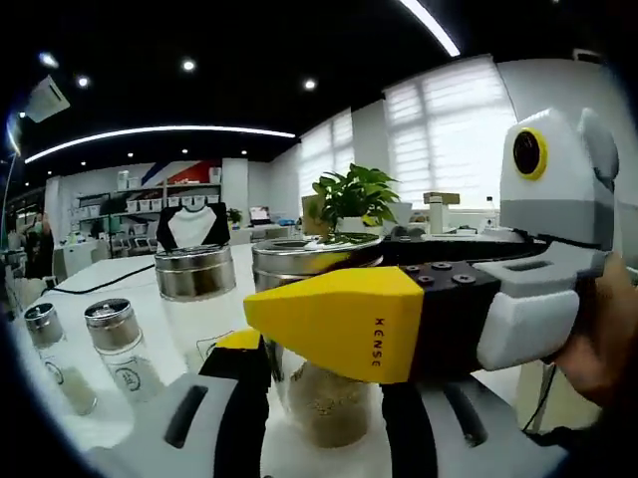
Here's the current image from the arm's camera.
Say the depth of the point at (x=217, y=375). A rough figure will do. ~6 cm.
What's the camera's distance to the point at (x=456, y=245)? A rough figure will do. ~9 cm.
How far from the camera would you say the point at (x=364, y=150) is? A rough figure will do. ~284 cm.
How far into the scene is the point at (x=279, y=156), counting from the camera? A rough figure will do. ~504 cm.
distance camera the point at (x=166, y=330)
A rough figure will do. ~21 cm.
